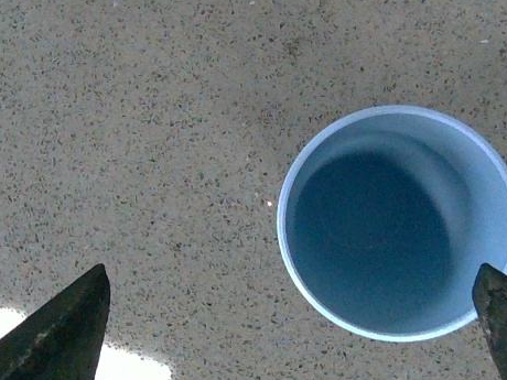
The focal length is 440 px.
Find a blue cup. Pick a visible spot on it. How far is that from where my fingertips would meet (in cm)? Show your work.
Where the fingertips would meet: pixel (284, 279), depth ≈ 10.2 cm
Blue cup: pixel (398, 199), depth ≈ 23.8 cm
Forward = object depth − fingertip depth = 23.8 − 10.2 = 13.6 cm
Right of the fingertips ≈ 7.4 cm
Down from the fingertips ≈ -1.4 cm
Straight-line distance = √(forward² + right² + down²) = √(13.6² + 7.4² + (-1.4)²) = 15.5 cm
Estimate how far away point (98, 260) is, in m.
0.260
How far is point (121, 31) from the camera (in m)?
0.263
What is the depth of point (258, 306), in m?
0.246
